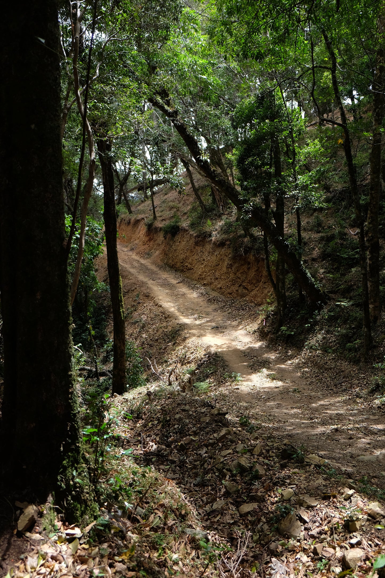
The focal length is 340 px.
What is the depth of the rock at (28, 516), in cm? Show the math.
Edges: (35, 506), (20, 531)
Real size: about 22.1 cm
Size in the image = sqrt((35 - 20)^2 + (531 - 506)^2) = 29 px
Distance = focal length * real size / size in the image = 340 * 22.1 / 29 = 259.1 cm
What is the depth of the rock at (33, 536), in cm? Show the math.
Edges: (24, 535), (44, 538)
Real size: about 15.1 cm
Size in the image = sqrt((44 - 24)^2 + (538 - 535)^2) = 20 px
Distance = focal length * real size / size in the image = 340 * 15.1 / 20 = 256.7 cm
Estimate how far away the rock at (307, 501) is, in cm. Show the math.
Edges: (298, 496), (316, 506)
Real size: about 22.4 cm
Size in the image = sqrt((316 - 298)^2 + (506 - 496)^2) = 21 px
Distance = focal length * real size / size in the image = 340 * 22.4 / 21 = 362.7 cm
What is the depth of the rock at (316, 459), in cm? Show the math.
Edges: (305, 456), (325, 463)
Real size: about 28.5 cm
Size in the image = sqrt((325 - 305)^2 + (463 - 456)^2) = 21 px
Distance = focal length * real size / size in the image = 340 * 28.5 / 21 = 461.4 cm
